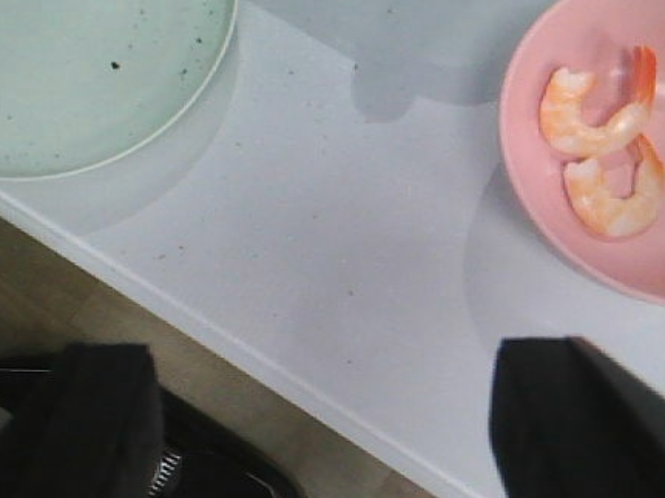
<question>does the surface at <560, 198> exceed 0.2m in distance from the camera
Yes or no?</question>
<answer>yes</answer>
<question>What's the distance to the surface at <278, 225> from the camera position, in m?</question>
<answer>0.337m</answer>
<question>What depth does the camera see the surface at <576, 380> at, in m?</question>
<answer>0.101m</answer>
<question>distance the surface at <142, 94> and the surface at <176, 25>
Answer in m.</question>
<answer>0.038m</answer>
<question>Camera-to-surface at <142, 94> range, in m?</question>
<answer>0.346m</answer>
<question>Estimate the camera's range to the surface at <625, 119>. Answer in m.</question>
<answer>0.326m</answer>
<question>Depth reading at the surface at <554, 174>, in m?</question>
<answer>0.329m</answer>
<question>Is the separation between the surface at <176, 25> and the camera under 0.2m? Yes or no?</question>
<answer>no</answer>
